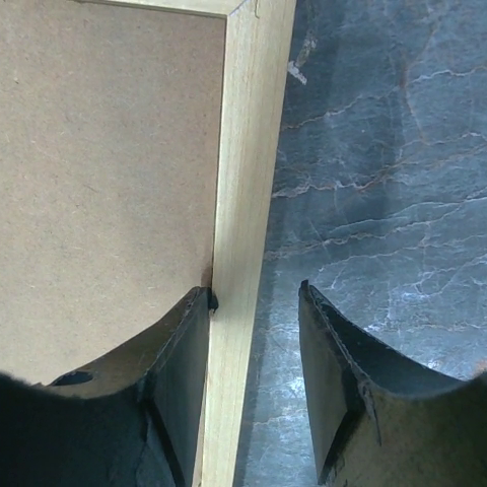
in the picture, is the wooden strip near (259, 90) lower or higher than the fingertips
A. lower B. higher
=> B.
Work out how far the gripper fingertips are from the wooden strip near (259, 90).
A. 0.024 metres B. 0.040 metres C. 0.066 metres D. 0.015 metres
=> C.
